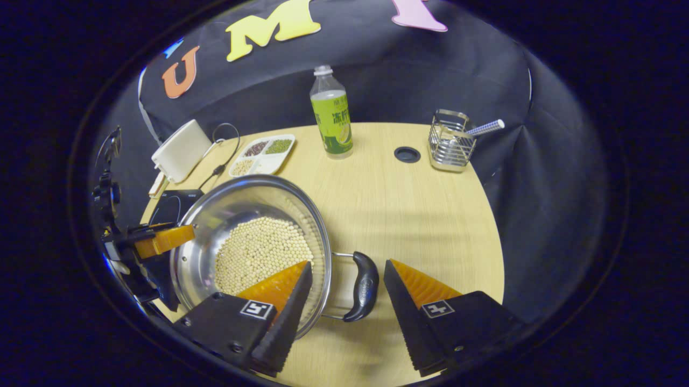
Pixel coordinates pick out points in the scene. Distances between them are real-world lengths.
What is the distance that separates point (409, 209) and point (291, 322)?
9.38 inches

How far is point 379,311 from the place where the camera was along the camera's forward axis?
0.558ft

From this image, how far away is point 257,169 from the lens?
36.0cm

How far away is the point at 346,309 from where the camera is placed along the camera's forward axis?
0.583 ft

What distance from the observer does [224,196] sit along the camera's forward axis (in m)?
0.235

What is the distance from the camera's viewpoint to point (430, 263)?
0.656ft

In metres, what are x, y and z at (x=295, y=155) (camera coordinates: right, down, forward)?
(-0.120, -0.114, 0.388)

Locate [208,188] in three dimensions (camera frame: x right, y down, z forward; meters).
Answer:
(-0.376, -0.030, 0.363)

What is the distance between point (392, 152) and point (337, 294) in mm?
320

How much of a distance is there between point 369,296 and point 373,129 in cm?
42.1

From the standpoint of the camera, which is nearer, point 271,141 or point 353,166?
point 353,166

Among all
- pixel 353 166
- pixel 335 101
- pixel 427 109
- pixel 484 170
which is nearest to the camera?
pixel 335 101

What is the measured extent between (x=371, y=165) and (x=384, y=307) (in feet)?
0.910

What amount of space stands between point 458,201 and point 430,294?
0.751ft

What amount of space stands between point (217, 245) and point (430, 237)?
35.6 centimetres

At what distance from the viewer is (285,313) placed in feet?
0.225

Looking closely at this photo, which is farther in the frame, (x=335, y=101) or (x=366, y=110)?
(x=366, y=110)

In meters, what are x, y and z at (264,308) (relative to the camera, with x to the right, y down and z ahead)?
(-0.041, 0.063, 0.063)

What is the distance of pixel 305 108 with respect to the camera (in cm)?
51.5

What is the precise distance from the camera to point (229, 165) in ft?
1.352

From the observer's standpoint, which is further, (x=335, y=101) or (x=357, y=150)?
(x=357, y=150)

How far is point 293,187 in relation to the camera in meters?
0.217

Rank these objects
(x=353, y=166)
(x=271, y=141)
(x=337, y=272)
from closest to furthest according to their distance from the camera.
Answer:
(x=337, y=272) → (x=353, y=166) → (x=271, y=141)
